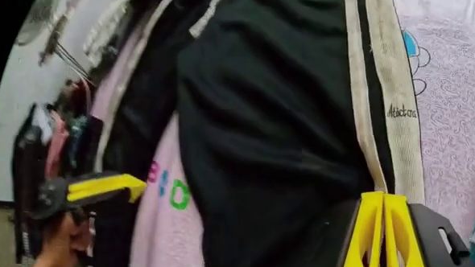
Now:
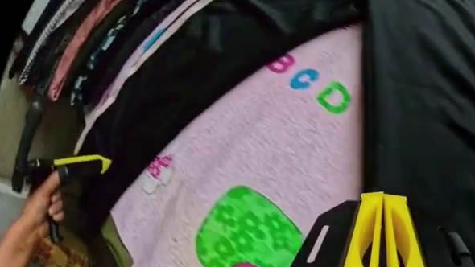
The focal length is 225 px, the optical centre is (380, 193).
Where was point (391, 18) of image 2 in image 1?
[198, 75]
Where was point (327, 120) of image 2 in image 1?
[180, 218]
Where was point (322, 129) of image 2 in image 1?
[182, 226]
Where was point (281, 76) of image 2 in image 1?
[155, 186]
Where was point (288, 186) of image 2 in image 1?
out of view
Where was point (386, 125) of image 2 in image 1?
[210, 207]
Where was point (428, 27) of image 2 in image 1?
[232, 57]
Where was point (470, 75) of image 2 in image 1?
[279, 88]
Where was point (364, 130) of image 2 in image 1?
[203, 216]
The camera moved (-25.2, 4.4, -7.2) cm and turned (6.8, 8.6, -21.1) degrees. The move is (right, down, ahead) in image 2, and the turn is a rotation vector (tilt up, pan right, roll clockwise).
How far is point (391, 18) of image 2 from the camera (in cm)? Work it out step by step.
In image 1: (198, 75)
Lens distortion: too large to triangulate
Depth by eye ≈ 30.6 cm
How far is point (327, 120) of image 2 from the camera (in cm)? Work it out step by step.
In image 1: (180, 218)
Lens distortion: too large to triangulate
Depth by eye ≈ 28.1 cm
